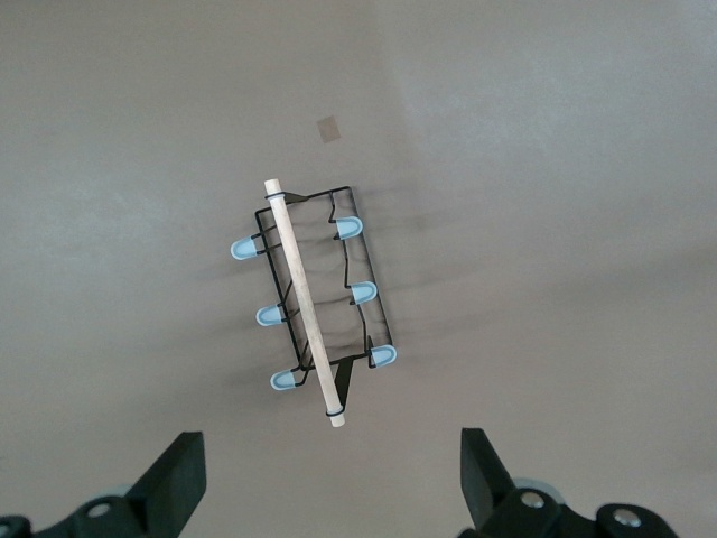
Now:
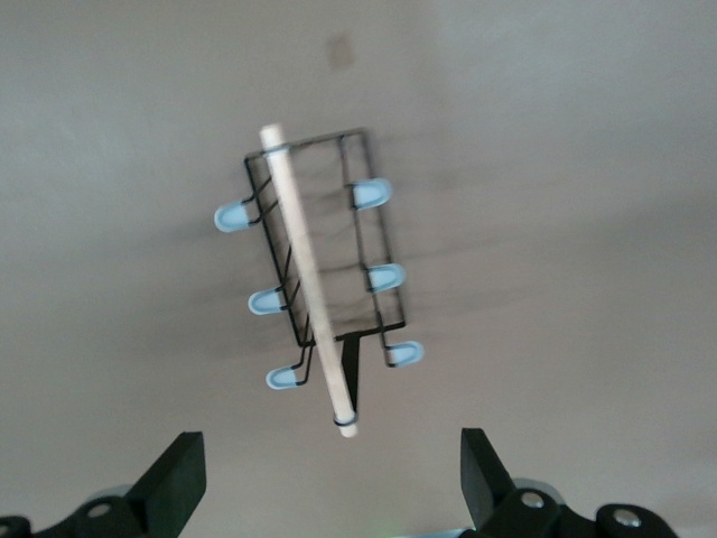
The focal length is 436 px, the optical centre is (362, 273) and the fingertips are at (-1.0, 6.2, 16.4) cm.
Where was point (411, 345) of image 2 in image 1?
[389, 349]
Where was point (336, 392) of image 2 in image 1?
[326, 386]
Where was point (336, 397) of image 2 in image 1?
[326, 390]
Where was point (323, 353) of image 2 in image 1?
[314, 352]
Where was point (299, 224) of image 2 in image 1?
[293, 249]
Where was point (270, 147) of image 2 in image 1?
[271, 193]
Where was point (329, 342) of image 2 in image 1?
[320, 343]
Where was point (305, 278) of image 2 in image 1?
[298, 291]
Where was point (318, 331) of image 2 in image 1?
[310, 334]
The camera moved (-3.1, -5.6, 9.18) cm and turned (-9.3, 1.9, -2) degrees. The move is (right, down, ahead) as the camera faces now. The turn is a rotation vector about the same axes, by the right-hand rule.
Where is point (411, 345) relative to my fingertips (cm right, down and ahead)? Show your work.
Same point in image 1: (389, 349)
Lens distortion: small
Corrected for the turn = (389, 349) rotated by (9.3, -1.9, 2) degrees = (373, 278)
Disparity in y = 278 - 345 = -67 px
Pixels from centre = 278 - 273 = 5 px
Depth = (focal length · move down - pixels from centre · move ahead) / disparity = (436 · (-5.6) - 5 · 9.18) / (-67) = (-2441.6 - 45.9) / (-67) = -2487.5 / (-67) = 37.1 cm
Right of the camera = (x - centre x) · depth / focal length = (411 - 362) · 37.1 / 436 = 4.2 cm
Down from the camera = (y - centre y) · depth / focal length = (345 - 273) · 37.1 / 436 = 6.1 cm
Offset = (right, down, depth) - fingertips = (4.2, 6.1, 37.1) - (-1.0, 6.2, 16.4) = (5.2, -0.1, 20.7) cm
Would closing now pinch that exact spot? no
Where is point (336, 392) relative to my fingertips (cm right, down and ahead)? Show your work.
Same point in image 1: (326, 386)
Lens distortion: small
Corrected for the turn = (326, 386) rotated by (9.3, -1.9, 2) degrees = (310, 312)
Disparity in y = 312 - 392 = -80 px
Pixels from centre = 312 - 273 = 39 px
Depth = (focal length · move down - pixels from centre · move ahead) / disparity = (436 · (-5.6) - 39 · 9.18) / (-80) = (-2441.6 - 358.02) / (-80) = -2799.62 / (-80) = 35.0 cm
Right of the camera = (x - centre x) · depth / focal length = (336 - 362) · 35.0 / 436 = -2.1 cm
Down from the camera = (y - centre y) · depth / focal length = (392 - 273) · 35.0 / 436 = 9.6 cm
Offset = (right, down, depth) - fingertips = (-2.1, 9.6, 35.0) - (-1.0, 6.2, 16.4) = (-1.1, 3.4, 18.6) cm
Would closing now pinch that exact spot? no
